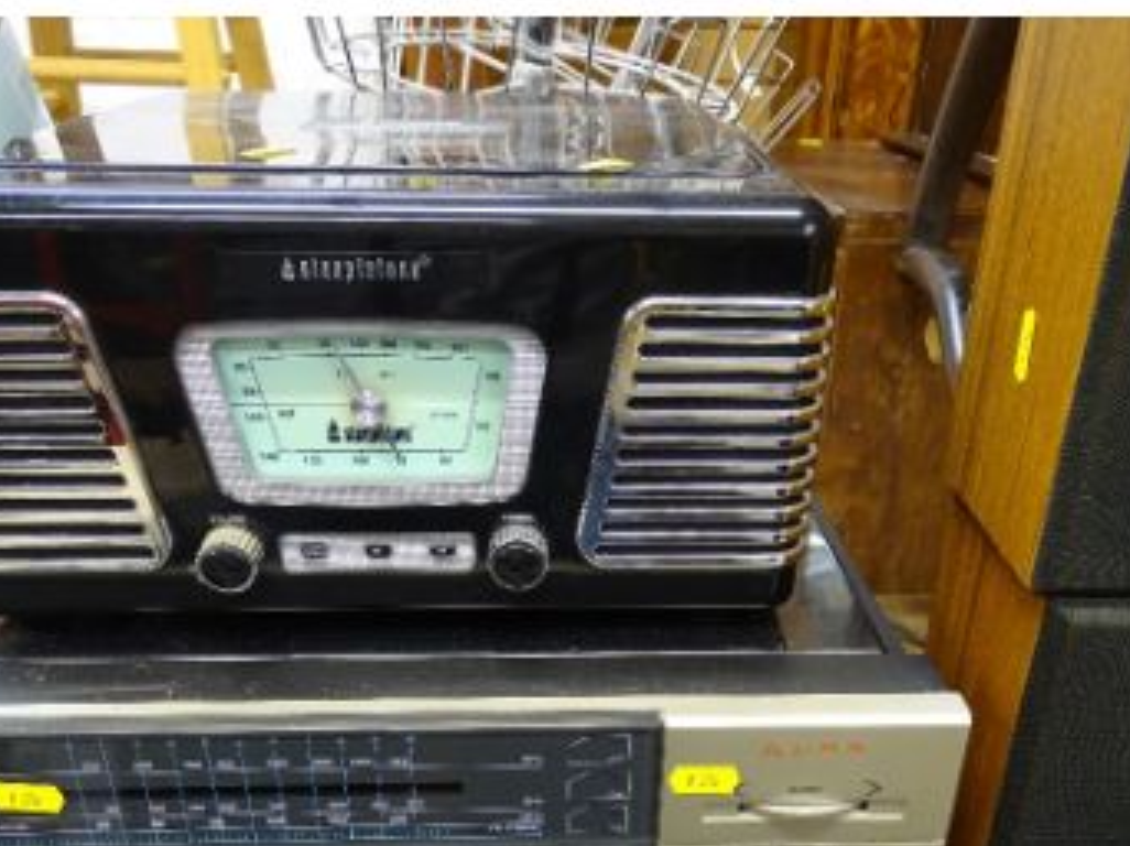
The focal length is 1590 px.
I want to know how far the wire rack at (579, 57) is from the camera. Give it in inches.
It's 35.1in away.
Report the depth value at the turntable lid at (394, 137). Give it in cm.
Estimated at 65.0cm.
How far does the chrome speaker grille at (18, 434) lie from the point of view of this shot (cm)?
Roughly 57.4cm.
